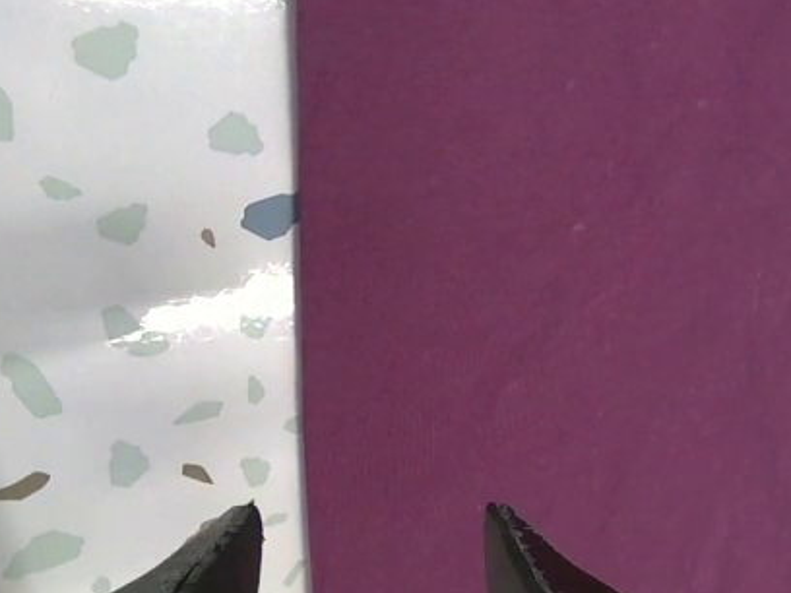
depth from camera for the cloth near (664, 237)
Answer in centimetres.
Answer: approximately 25.8 cm
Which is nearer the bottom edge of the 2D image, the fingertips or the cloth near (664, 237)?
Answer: the fingertips
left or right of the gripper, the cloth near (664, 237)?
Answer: right
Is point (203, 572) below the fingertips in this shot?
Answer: yes
